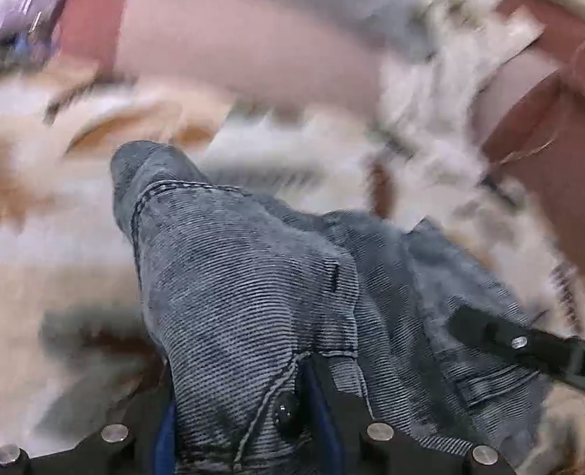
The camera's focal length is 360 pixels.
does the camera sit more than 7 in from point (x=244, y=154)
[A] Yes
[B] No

A

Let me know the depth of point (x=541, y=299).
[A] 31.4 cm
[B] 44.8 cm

B

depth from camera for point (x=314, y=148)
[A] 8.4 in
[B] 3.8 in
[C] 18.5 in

C

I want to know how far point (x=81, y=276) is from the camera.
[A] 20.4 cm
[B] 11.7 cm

A

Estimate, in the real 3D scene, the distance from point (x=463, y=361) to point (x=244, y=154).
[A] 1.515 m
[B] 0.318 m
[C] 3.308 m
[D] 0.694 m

B

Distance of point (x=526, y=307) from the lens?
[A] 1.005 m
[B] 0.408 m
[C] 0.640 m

B

